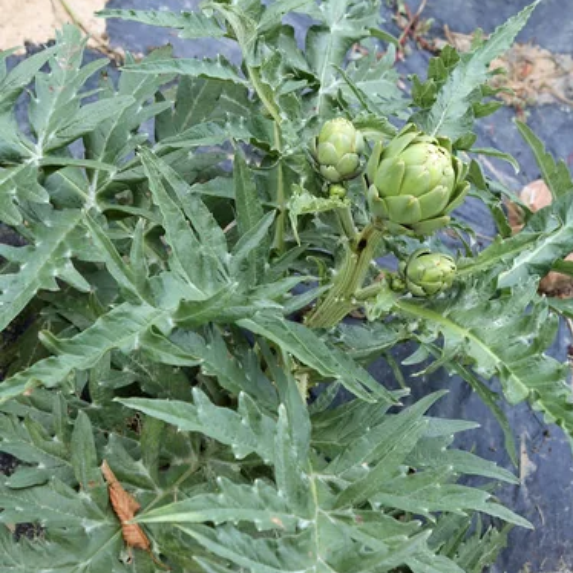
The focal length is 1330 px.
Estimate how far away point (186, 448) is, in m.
0.940
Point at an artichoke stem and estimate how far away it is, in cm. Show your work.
Position in the image: (348, 279)
Opposite edges: (320, 327), (377, 222)
Size in pixels = sqrt((377 - 320)^2 + (327 - 222)^2) = 119 px
Physical size ≈ 8.3 cm
Distance from the camera = focal length * physical size / size in pixels = 1330 * 8.3 / 119 = 92.8 cm
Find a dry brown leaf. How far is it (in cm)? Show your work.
Position in the image: (124, 510)
Opposite edges: (103, 461), (143, 550)
Size in pixels = sqrt((143 - 103)^2 + (550 - 461)^2) = 98 px
Physical size ≈ 6.6 cm
Distance from the camera = focal length * physical size / size in pixels = 1330 * 6.6 / 98 = 89.6 cm
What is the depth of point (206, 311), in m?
0.843
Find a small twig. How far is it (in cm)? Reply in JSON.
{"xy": [69, 8], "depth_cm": 132.7}
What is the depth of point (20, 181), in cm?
93.0
